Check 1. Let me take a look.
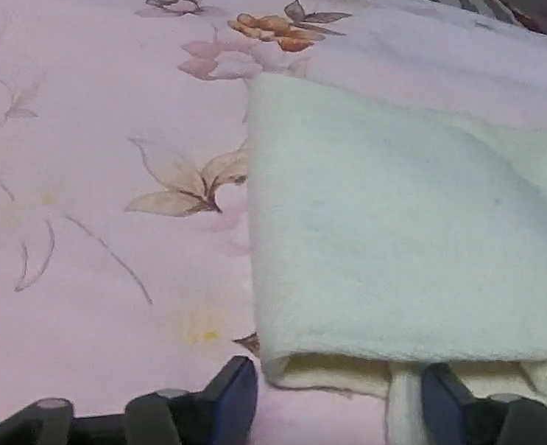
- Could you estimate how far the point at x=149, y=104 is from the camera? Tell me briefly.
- The depth of the point at x=149, y=104 is 237 millimetres.
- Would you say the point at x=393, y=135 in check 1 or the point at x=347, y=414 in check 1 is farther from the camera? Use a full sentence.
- Between the point at x=347, y=414 in check 1 and the point at x=393, y=135 in check 1, the one that lies farther from the camera is the point at x=393, y=135 in check 1.
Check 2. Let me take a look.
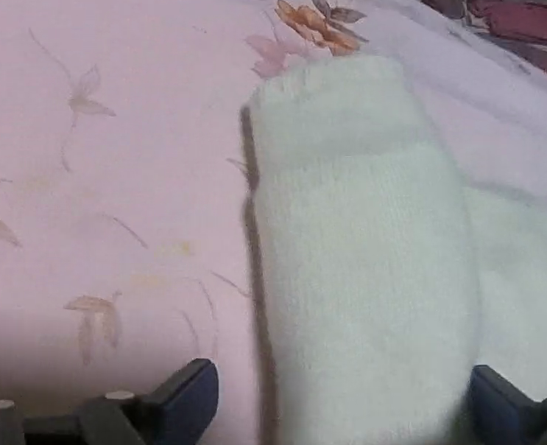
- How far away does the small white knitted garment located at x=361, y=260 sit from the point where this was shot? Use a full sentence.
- The photo places the small white knitted garment located at x=361, y=260 at a depth of 151 millimetres.
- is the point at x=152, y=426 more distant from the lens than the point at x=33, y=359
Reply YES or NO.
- NO
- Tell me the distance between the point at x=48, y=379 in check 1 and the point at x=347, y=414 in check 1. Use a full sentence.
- A string stretched from the point at x=48, y=379 in check 1 to the point at x=347, y=414 in check 1 would measure 82 millimetres.
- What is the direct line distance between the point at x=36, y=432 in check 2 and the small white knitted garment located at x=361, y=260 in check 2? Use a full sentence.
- Measured point to point, the point at x=36, y=432 in check 2 and the small white knitted garment located at x=361, y=260 in check 2 are 97 millimetres apart.
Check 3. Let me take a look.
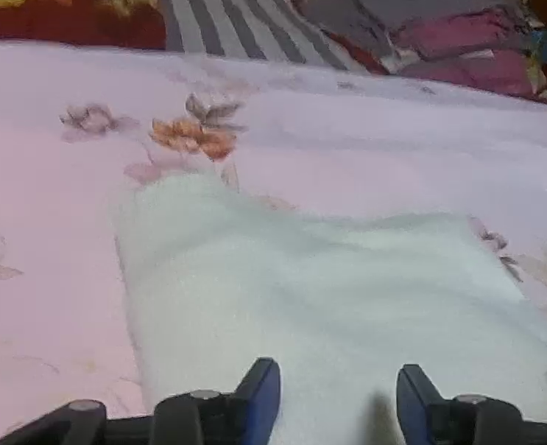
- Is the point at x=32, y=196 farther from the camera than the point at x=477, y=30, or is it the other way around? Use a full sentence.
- Looking at the point at x=32, y=196 and the point at x=477, y=30, the one further back is the point at x=477, y=30.
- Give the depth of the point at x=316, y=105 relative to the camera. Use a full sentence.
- From the viewpoint of this photo, the point at x=316, y=105 is 455 millimetres away.
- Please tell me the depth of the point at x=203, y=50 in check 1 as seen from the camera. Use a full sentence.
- Relative to the camera, the point at x=203, y=50 in check 1 sits at a depth of 277 millimetres.
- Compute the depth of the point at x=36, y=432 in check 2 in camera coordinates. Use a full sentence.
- The distance from the camera to the point at x=36, y=432 in check 2 comes out to 89 millimetres.
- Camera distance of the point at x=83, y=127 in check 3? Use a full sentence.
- Seen from the camera, the point at x=83, y=127 in check 3 lies at a depth of 346 millimetres.
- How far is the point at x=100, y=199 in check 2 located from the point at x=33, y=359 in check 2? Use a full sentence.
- The distance separating the point at x=100, y=199 in check 2 and the point at x=33, y=359 in check 2 is roughly 62 millimetres.
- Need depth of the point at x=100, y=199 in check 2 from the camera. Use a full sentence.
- Measured from the camera, the point at x=100, y=199 in check 2 is 178 millimetres away.
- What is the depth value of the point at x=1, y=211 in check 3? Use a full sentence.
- The depth of the point at x=1, y=211 in check 3 is 269 millimetres.
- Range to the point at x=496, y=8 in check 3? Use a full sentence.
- Relative to the camera, the point at x=496, y=8 in check 3 sits at a depth of 1340 millimetres.
